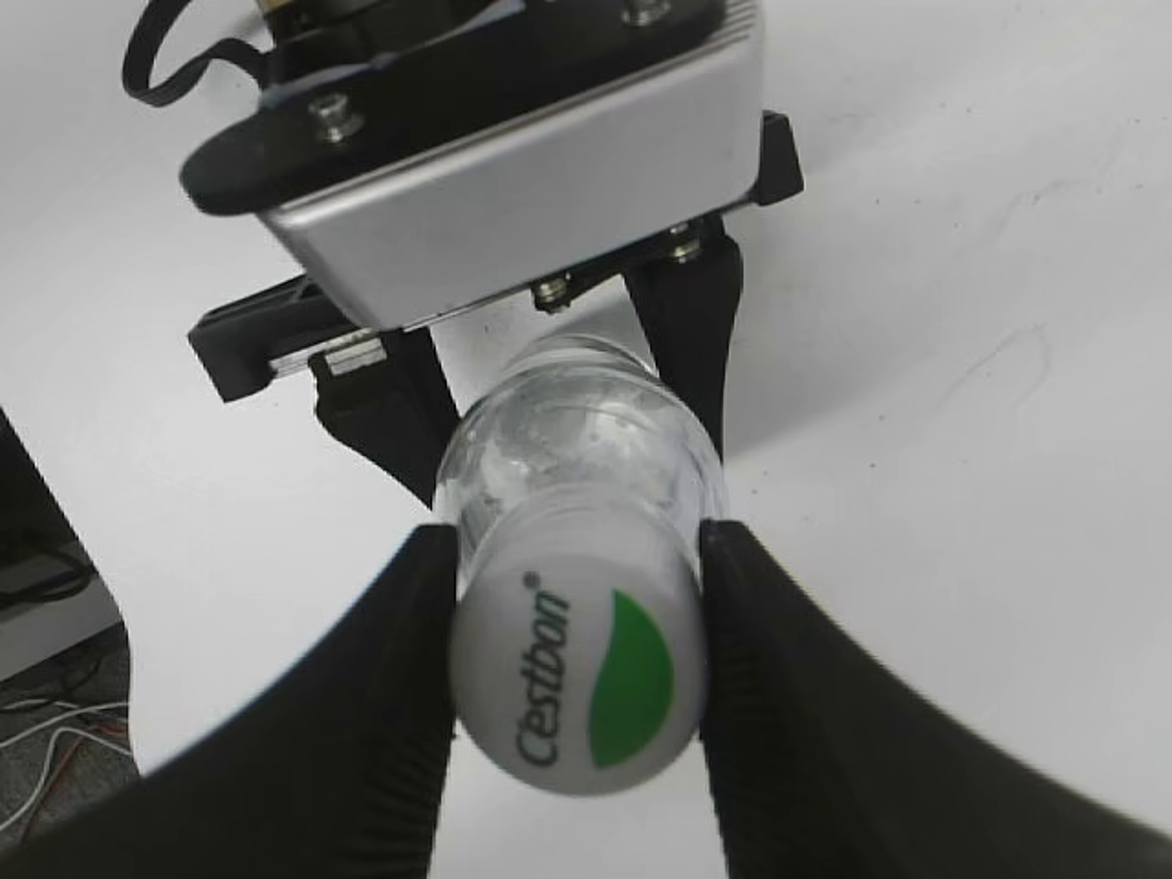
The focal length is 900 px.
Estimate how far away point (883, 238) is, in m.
0.266
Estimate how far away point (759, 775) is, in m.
0.086
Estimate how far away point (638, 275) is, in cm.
19.8
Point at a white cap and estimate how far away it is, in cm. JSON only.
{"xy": [579, 663], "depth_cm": 9.7}
